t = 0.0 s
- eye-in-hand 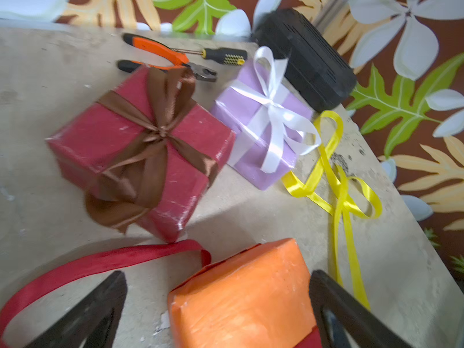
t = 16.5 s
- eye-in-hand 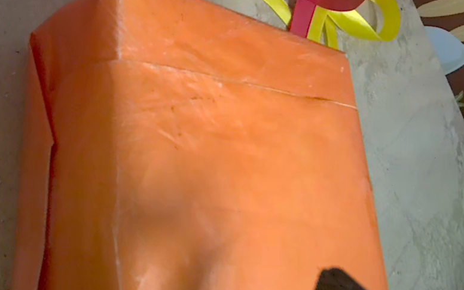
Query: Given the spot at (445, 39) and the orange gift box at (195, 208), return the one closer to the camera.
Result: The orange gift box at (195, 208)
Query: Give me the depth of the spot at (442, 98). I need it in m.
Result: 0.537m
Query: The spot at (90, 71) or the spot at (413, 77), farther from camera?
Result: The spot at (413, 77)
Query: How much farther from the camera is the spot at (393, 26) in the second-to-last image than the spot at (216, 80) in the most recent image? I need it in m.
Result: 0.356m
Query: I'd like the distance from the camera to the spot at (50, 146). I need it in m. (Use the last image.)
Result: 0.120m
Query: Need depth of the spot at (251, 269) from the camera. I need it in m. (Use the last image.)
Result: 0.131m
